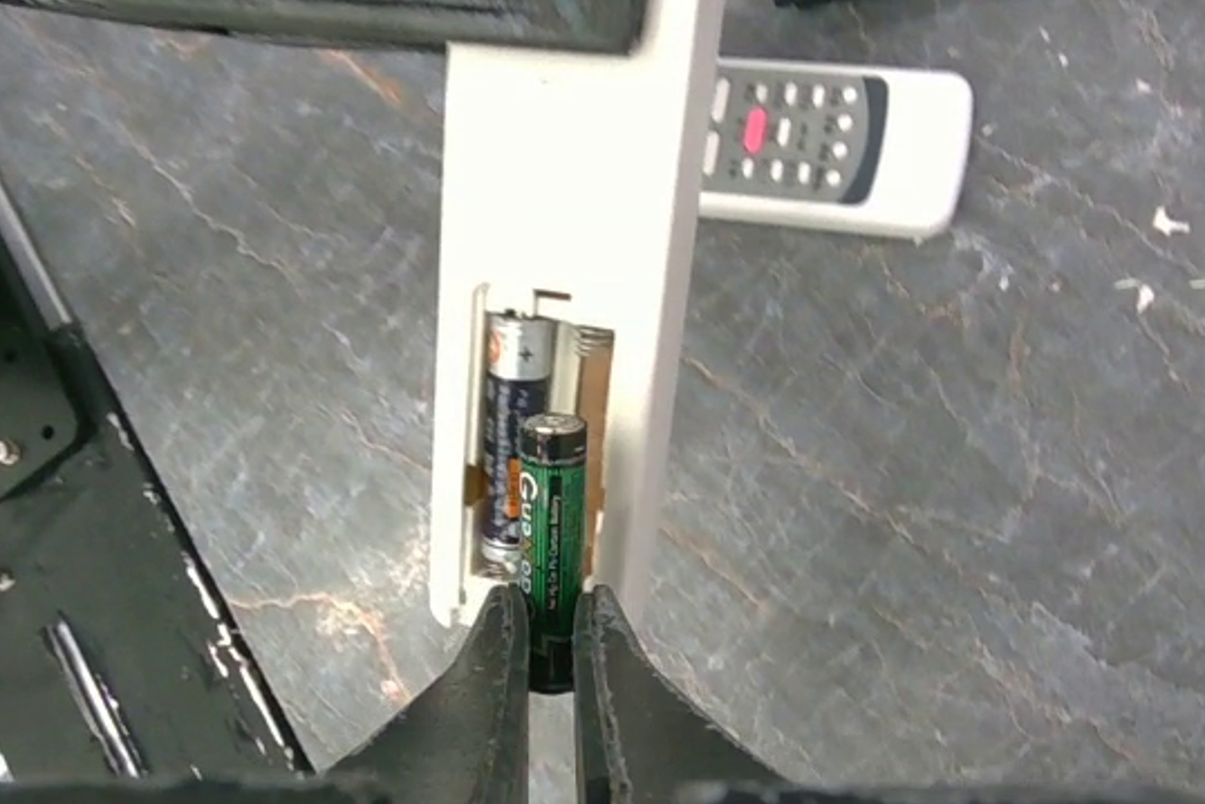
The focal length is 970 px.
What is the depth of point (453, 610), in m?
0.169
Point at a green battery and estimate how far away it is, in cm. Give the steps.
Location: (552, 518)
Endpoints: (553, 413), (553, 693)
Apparent span = 693 - 413 = 280 px
True span ≈ 4.1 cm
Distance from the camera = focal length × true span / apparent span = 970 × 4.1 / 280 = 14.2 cm
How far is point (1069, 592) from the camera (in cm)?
30.5
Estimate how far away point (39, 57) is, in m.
0.428
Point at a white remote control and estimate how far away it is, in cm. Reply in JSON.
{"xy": [572, 225], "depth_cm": 13.8}
